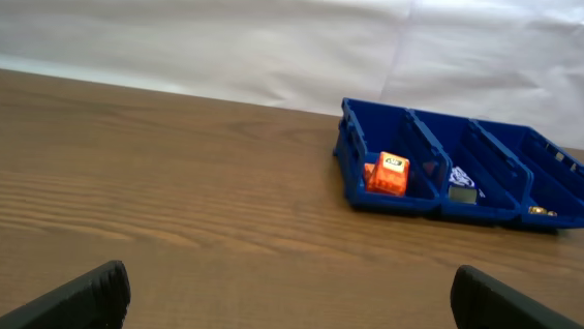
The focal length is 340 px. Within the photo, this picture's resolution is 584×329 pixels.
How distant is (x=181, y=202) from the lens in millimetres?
362

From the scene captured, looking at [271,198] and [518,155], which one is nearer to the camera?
[271,198]

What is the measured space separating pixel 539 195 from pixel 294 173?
1.137ft

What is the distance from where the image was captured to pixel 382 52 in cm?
56.1

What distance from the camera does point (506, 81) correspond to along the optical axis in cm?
60.4

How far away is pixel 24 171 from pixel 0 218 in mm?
76

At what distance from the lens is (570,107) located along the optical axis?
64.1cm

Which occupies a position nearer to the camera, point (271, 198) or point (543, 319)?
point (543, 319)

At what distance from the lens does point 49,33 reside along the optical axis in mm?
524

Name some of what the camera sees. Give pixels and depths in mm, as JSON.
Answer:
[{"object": "orange candy", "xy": [388, 173], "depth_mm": 397}, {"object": "tray", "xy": [539, 152], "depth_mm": 484}, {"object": "white sheet", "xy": [271, 26], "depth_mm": 532}]

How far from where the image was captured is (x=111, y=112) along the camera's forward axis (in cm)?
49.8

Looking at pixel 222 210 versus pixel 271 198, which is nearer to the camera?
pixel 222 210

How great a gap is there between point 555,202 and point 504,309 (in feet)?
1.590

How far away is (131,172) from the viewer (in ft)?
1.275

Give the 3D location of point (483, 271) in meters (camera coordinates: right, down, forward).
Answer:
(0.199, 0.111, 0.353)

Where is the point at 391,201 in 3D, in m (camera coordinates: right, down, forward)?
(0.111, 0.041, 0.380)

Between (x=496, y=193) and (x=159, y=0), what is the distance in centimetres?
54.8

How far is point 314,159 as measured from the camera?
48.5 cm
